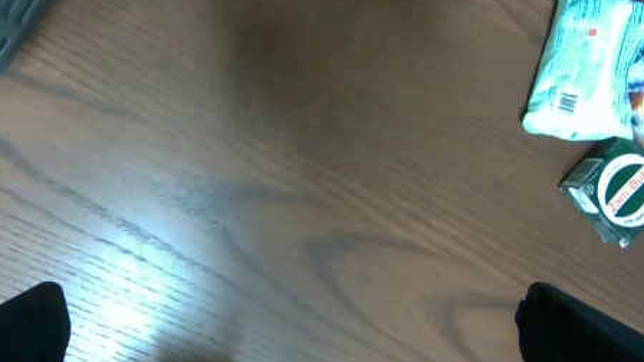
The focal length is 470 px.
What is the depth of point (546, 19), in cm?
36.7
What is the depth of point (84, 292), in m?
0.32
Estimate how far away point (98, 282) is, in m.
0.32
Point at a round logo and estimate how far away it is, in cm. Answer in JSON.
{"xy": [628, 180], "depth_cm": 35.4}
